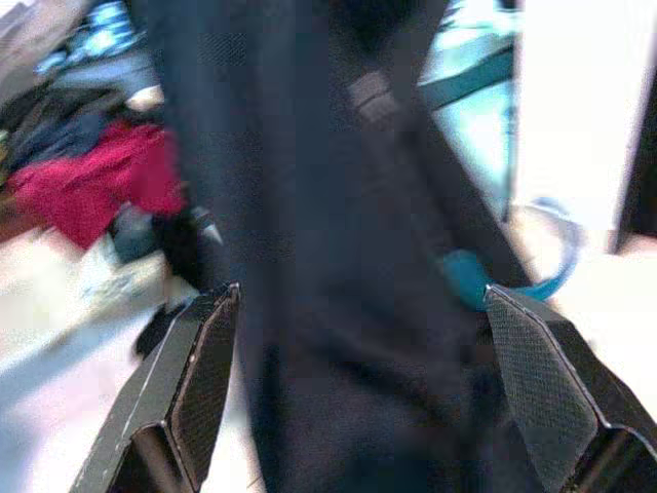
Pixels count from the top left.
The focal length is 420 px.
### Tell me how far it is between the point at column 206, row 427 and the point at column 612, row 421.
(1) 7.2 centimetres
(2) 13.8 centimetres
1

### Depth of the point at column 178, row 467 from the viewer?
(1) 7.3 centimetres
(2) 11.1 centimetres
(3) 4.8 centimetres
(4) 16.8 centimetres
1

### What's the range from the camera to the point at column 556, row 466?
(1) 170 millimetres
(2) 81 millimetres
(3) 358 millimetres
2

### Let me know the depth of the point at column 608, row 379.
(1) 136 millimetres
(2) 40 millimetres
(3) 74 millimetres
3

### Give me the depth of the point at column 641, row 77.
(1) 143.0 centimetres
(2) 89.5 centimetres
2

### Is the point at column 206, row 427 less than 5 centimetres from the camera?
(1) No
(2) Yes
1

